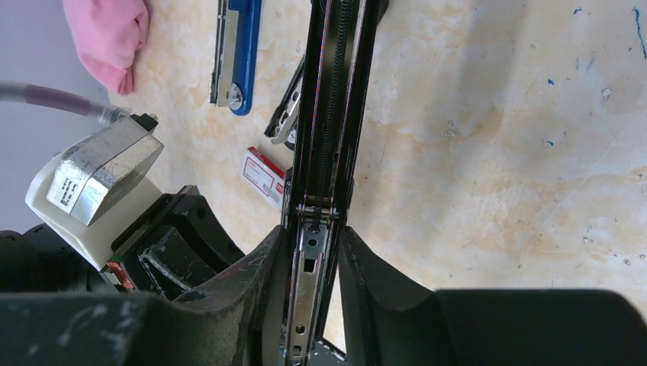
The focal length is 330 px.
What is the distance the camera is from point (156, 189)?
0.660 ft

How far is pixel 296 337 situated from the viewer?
159 mm

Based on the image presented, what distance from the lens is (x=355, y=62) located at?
10.7cm

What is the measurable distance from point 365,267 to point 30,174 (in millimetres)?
758

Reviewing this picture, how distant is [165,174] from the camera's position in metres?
0.549

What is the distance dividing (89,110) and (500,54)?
0.232 m

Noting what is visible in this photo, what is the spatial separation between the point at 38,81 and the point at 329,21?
70.1 cm

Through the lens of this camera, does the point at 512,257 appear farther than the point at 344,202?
Yes

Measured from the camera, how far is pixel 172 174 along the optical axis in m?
0.534

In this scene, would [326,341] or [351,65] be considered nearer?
[351,65]

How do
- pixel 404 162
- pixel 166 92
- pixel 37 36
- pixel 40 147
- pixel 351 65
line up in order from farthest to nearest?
pixel 40 147 → pixel 37 36 → pixel 166 92 → pixel 404 162 → pixel 351 65

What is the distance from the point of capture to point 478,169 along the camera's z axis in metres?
0.221

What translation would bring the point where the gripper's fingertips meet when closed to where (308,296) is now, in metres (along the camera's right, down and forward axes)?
(-0.003, 0.030, 0.000)

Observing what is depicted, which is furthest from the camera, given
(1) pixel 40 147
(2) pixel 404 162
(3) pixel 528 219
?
(1) pixel 40 147

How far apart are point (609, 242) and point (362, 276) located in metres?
0.181

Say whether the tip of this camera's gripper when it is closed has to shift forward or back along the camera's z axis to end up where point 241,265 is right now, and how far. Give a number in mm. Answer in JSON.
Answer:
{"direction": "back", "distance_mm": 54}

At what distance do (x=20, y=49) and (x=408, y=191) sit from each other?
2.224 ft

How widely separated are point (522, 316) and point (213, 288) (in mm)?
65

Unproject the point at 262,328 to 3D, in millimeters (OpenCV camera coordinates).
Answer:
(-14, 33, 75)

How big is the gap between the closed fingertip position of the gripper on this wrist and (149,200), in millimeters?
111

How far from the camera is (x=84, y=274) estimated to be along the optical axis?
0.202 m

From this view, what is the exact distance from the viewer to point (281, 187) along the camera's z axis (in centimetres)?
34.1

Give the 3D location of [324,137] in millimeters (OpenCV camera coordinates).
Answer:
(0, -17, 117)

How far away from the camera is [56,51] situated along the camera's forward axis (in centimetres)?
57.7

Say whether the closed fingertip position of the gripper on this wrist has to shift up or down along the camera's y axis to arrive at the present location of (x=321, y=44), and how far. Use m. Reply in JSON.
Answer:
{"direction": "up", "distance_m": 0.065}

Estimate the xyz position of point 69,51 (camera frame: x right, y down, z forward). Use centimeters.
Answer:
(-46.1, -24.3, 59.0)

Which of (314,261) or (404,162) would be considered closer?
(314,261)
